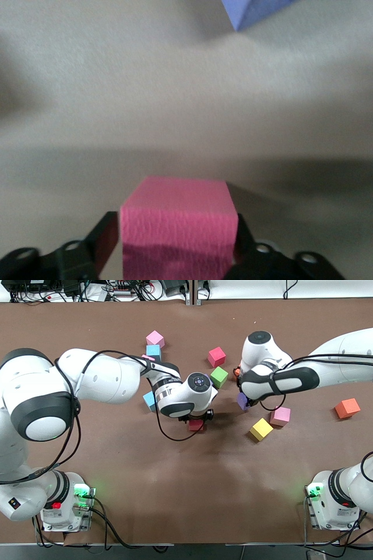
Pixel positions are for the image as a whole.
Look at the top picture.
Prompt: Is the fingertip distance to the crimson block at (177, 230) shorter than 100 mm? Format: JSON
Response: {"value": true}

